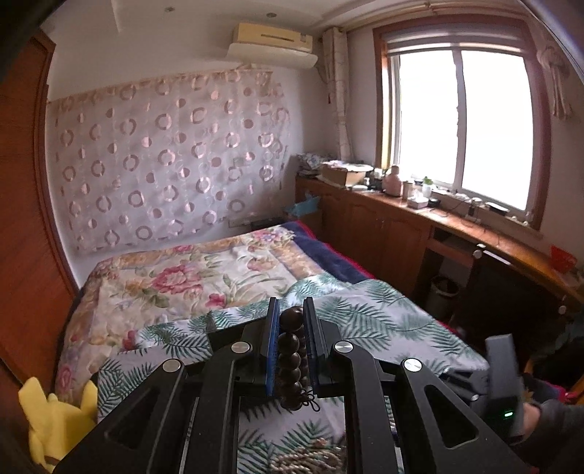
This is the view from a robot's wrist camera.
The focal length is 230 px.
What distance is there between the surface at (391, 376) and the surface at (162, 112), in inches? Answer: About 83.2 in
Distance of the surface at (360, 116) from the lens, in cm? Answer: About 183.9 cm
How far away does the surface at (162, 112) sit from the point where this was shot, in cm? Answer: About 140.5 cm
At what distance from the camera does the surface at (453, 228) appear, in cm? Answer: About 103.7 cm
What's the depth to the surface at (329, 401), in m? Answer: About 0.280 m
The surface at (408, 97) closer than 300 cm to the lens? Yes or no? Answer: Yes
